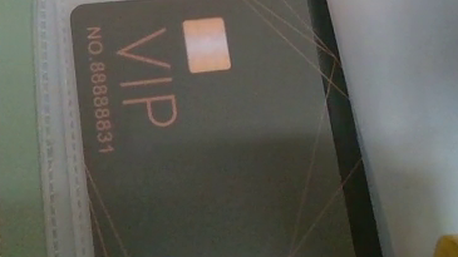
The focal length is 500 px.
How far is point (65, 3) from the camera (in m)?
0.097
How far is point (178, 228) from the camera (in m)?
0.090
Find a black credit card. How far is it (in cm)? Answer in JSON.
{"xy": [236, 250], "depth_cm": 9.0}
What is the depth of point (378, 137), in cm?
9.8
